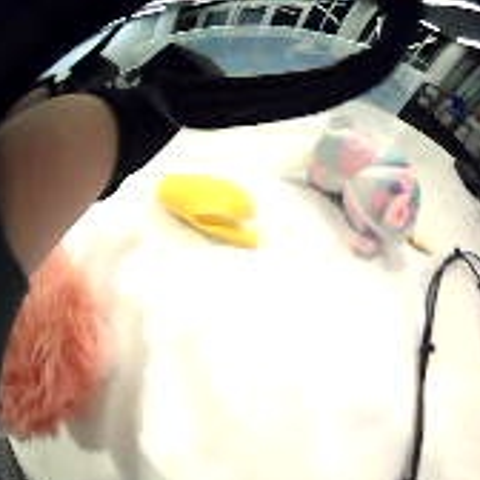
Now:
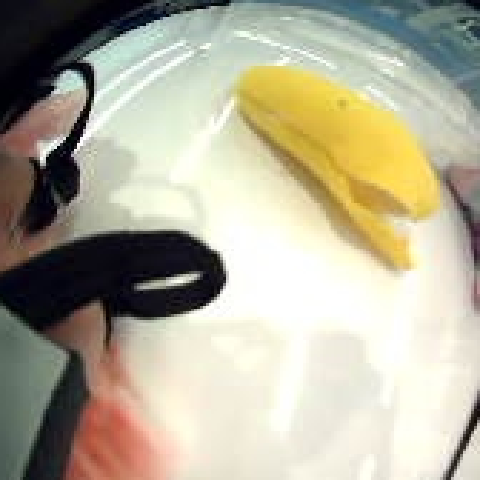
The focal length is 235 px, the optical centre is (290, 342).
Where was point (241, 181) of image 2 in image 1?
[165, 234]
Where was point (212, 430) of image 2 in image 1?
[152, 337]
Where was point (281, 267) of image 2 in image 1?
[183, 263]
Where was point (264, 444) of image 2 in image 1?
[177, 345]
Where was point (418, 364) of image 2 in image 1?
[291, 298]
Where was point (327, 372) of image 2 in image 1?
[211, 306]
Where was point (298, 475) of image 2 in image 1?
[200, 368]
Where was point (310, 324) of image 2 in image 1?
[199, 284]
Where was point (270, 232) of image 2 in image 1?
[178, 251]
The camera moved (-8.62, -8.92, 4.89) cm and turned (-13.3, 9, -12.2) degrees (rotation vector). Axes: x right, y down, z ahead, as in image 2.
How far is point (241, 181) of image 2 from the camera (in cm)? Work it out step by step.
Same point in image 1: (165, 234)
Lens distortion: too large to triangulate
Estimated depth ≈ 7.6 cm
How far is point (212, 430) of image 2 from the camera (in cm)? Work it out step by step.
Same point in image 1: (152, 337)
Lens distortion: too large to triangulate
Estimated depth ≈ 7.6 cm
